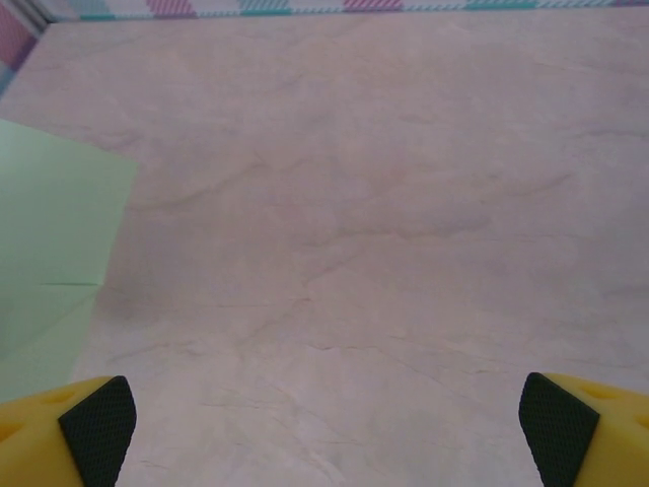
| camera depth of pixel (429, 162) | 44.7 cm |
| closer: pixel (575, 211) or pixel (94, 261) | Pixel (94, 261) |
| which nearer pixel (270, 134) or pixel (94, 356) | Pixel (94, 356) |
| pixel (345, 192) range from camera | 45.5 cm |
